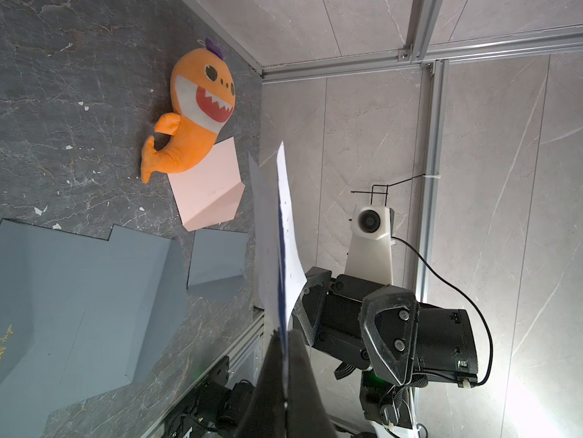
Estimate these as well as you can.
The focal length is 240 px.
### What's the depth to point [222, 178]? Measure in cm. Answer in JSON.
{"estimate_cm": 57}

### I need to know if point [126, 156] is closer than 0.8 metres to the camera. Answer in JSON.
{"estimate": true}

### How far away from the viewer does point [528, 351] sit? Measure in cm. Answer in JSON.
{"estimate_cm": 61}

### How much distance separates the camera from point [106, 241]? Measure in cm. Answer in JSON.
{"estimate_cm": 34}

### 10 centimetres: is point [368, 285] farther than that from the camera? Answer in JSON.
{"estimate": true}

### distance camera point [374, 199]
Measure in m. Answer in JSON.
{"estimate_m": 0.71}

